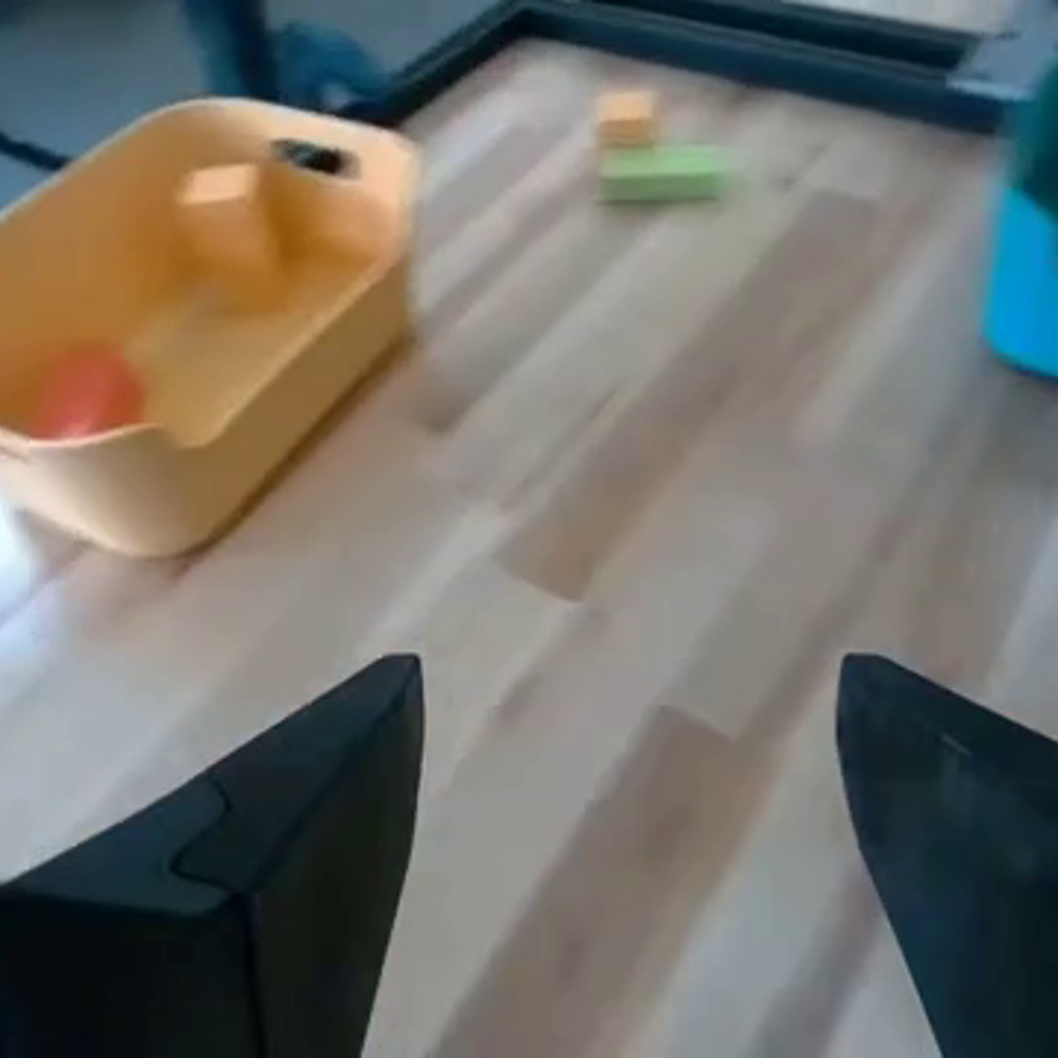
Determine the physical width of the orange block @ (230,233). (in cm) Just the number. 3.6
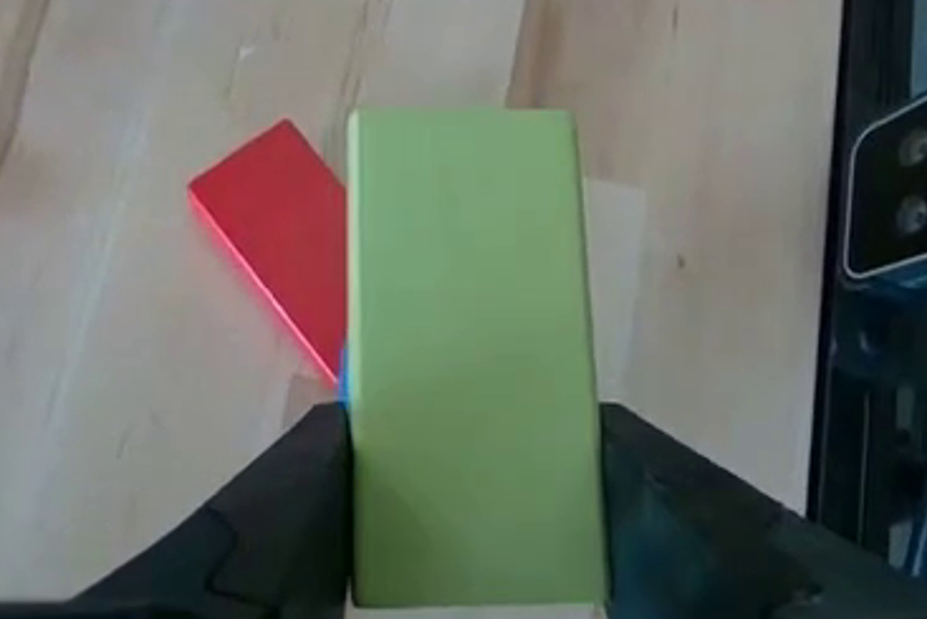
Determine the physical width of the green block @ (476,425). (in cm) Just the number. 2.9
